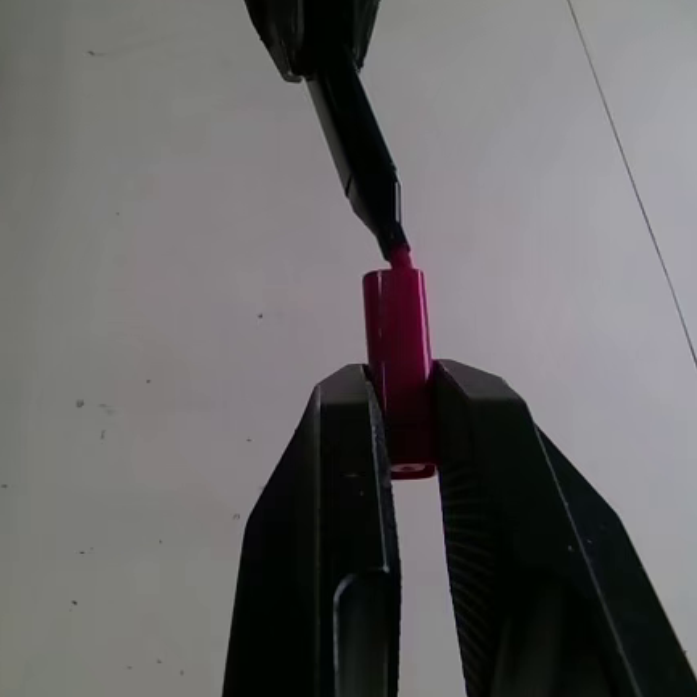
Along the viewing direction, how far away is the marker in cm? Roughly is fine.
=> 11 cm
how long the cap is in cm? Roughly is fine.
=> 3 cm
